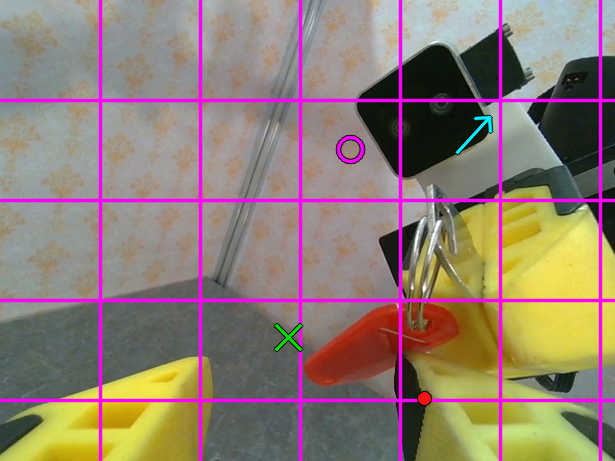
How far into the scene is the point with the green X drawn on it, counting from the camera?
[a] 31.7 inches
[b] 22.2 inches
a
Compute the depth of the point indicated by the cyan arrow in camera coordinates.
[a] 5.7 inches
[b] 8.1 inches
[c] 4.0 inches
a
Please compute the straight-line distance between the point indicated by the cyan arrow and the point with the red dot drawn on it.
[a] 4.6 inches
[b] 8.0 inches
a
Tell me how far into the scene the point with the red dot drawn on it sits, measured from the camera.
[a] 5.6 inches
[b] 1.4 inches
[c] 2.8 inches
c
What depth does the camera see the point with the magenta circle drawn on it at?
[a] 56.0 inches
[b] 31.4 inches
b
